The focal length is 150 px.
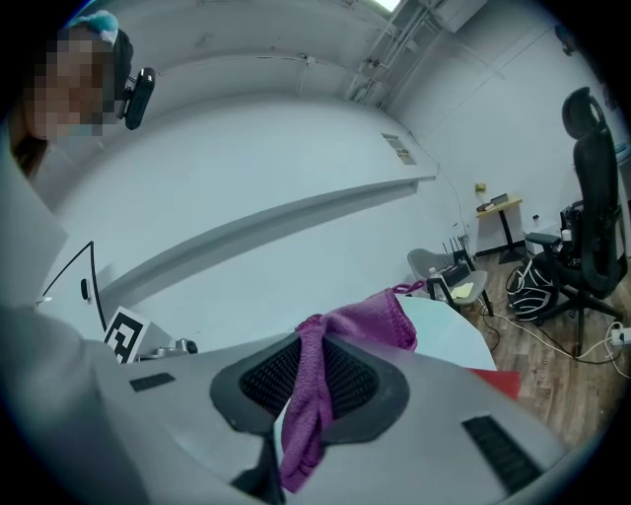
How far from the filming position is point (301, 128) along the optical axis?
3.553 ft

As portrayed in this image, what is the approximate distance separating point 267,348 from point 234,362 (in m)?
0.022

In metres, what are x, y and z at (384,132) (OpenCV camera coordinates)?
(0.899, -1.628, 1.502)

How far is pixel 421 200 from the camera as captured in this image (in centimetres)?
161.3

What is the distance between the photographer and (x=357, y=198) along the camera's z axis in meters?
1.268

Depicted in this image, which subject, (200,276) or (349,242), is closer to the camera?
(200,276)

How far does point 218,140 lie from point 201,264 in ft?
3.053

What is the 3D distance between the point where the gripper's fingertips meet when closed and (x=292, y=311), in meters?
0.871

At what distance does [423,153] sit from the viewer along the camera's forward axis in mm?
1687

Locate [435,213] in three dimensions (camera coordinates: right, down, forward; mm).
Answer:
(1644, -603, 1671)

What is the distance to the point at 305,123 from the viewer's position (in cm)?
111.3

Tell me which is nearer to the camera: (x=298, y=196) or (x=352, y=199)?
(x=298, y=196)

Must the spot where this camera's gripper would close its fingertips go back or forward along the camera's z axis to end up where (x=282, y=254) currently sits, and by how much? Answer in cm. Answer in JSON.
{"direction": "forward", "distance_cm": 86.4}

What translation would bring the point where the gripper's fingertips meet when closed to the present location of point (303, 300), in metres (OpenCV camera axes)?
(-0.070, 0.226, 0.845)

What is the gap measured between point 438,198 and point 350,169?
157.6cm

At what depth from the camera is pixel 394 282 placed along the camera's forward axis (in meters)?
1.210

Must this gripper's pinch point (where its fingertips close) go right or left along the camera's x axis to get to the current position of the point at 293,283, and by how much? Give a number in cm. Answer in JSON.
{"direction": "left", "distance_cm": 13.3}

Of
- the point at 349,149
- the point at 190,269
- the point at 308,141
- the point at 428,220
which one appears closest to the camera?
the point at 190,269

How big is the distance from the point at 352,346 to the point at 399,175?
1794mm

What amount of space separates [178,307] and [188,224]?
1.674 ft

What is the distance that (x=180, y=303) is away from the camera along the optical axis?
0.714 m

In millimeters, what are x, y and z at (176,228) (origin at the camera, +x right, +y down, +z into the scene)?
(-787, -168, 663)

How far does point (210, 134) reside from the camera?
826 millimetres

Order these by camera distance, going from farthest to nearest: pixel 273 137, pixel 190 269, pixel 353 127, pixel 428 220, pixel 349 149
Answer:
pixel 428 220 → pixel 353 127 → pixel 349 149 → pixel 273 137 → pixel 190 269

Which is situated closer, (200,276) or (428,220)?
(200,276)

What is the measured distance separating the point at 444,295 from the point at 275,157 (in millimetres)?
1487

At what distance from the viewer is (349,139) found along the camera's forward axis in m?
1.232
